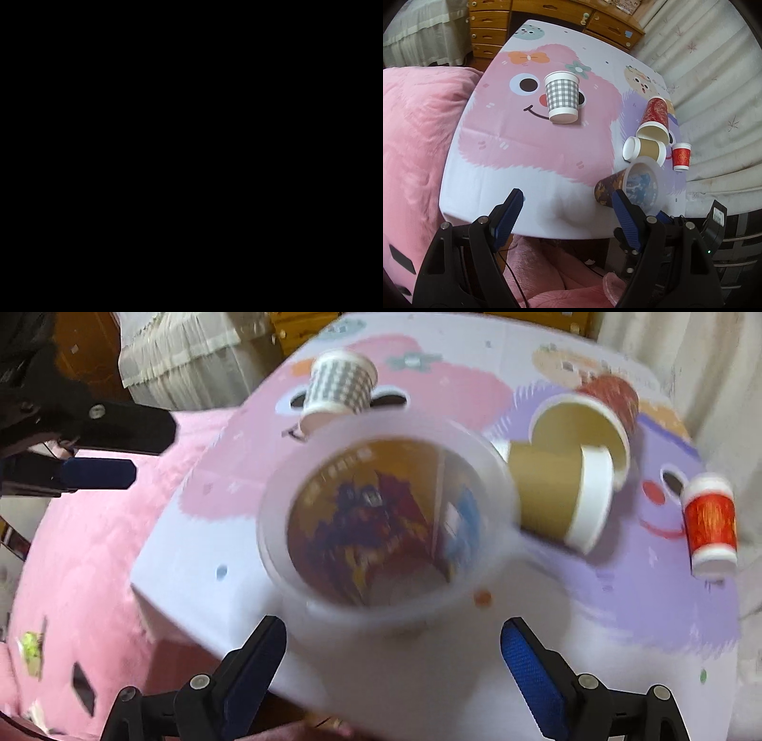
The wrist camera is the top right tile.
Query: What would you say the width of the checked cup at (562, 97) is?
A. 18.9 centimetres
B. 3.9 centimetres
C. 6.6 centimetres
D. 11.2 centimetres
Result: C
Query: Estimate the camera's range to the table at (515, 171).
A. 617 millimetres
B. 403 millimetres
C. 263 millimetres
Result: C
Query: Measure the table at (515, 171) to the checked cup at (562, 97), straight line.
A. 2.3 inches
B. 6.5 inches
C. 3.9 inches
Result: B
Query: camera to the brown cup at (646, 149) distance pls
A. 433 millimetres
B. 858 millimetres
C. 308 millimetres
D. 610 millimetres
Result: C
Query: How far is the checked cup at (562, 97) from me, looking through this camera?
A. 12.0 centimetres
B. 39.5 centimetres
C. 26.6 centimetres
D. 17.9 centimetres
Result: C
